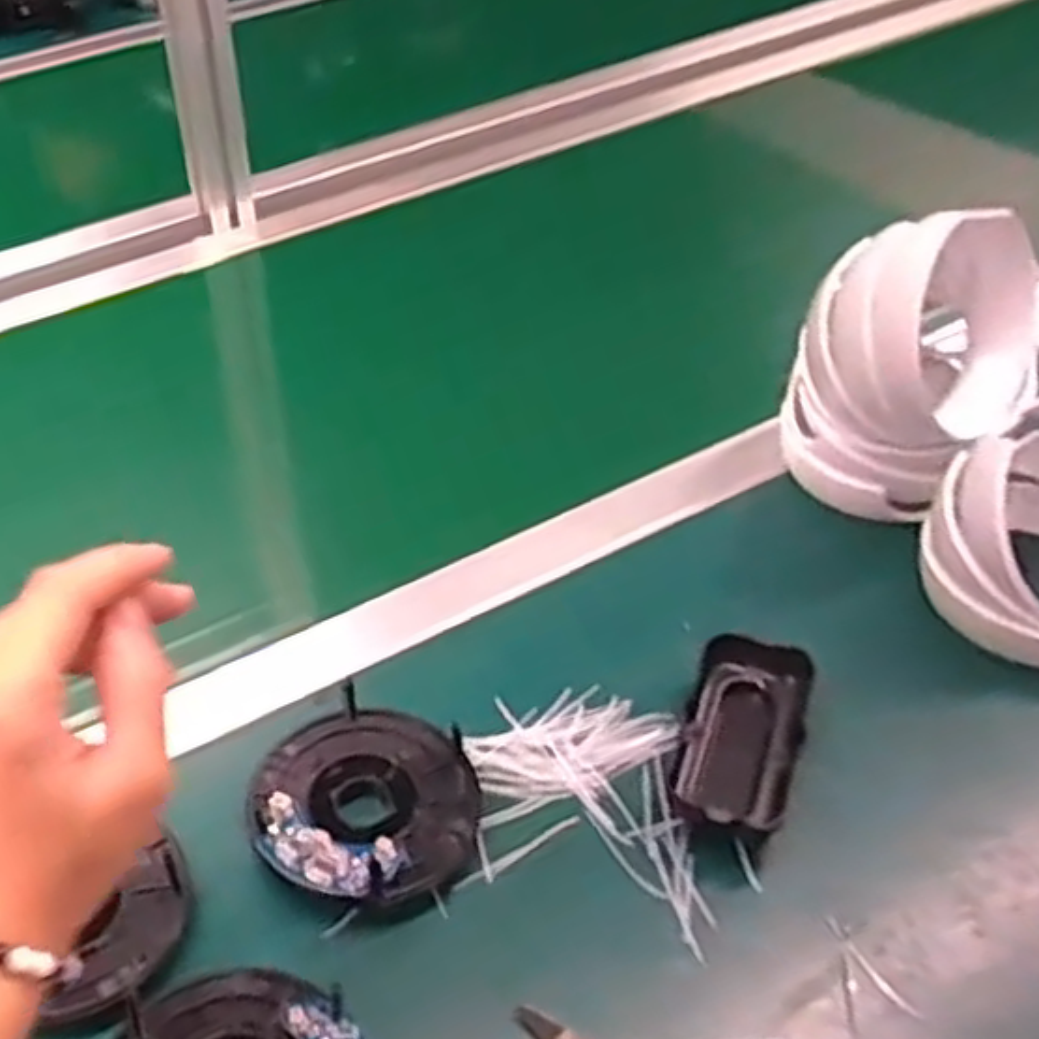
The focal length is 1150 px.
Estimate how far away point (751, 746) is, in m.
0.514
